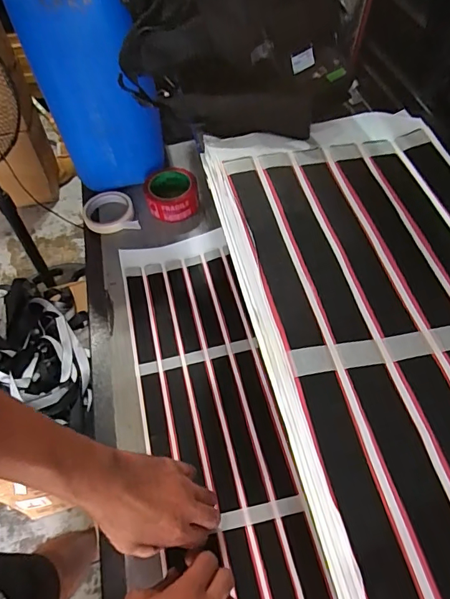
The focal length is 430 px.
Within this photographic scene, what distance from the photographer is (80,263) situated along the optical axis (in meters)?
1.892

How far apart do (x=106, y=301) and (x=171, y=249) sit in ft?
0.476

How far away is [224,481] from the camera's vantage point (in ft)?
1.861

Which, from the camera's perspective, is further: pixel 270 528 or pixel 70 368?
pixel 70 368

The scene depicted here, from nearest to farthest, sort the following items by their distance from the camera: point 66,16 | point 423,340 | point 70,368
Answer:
point 423,340 → point 66,16 → point 70,368

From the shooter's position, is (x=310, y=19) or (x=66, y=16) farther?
(x=66, y=16)

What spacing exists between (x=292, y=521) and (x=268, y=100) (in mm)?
462

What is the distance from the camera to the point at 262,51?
42.5 cm

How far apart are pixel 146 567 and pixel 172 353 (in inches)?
10.71

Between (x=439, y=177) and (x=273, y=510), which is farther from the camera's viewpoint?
(x=273, y=510)

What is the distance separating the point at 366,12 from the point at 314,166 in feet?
0.670

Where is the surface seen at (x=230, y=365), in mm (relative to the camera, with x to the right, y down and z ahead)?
(8, 98, 637)

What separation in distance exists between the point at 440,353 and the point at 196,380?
39.8 cm

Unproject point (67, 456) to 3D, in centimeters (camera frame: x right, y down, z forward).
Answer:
(-14.4, 14.4, 39.4)

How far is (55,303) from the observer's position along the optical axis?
47.14 inches

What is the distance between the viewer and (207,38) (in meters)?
0.437

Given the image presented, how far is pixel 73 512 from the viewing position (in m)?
1.266

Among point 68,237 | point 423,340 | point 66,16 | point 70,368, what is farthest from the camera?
point 68,237

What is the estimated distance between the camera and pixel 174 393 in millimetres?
624

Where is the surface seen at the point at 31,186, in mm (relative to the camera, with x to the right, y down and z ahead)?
(-915, -535, 2033)

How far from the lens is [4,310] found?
1.168 m

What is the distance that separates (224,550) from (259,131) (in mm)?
470

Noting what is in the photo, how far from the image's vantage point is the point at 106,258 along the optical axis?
2.552ft
